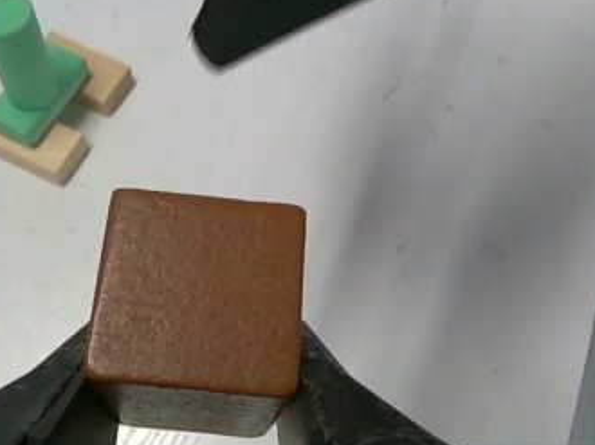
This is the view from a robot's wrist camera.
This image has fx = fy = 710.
<question>Depth of the point at (514,29) from the viewer?
(a) 23 centimeters
(b) 47 centimeters</question>
<answer>b</answer>
<question>Say the depth of the dark brown block at (202,289).
(a) 18 centimeters
(b) 34 centimeters
(c) 5 centimeters
(d) 10 centimeters</question>
<answer>d</answer>
<question>how far away is the started tower at (31,87) from the dark brown block at (202,289)
(a) 16 centimeters
(b) 31 centimeters</question>
<answer>b</answer>
<question>Could you check which is nearer to the camera, the point at (581,92) or the started tower at (31,87)?
(a) the started tower at (31,87)
(b) the point at (581,92)</question>
<answer>a</answer>
<question>between the point at (282,172) and the point at (588,436) which is further from camera
(a) the point at (282,172)
(b) the point at (588,436)</question>
<answer>a</answer>
<question>Work out how far the point at (226,168) is from the camera's viewpoint.
(a) 62 centimeters
(b) 41 centimeters</question>
<answer>b</answer>
<question>What's the as-the-crow-flies distance from the point at (320,409) to the point at (588,436)?
(a) 31 centimeters
(b) 50 centimeters</question>
<answer>a</answer>
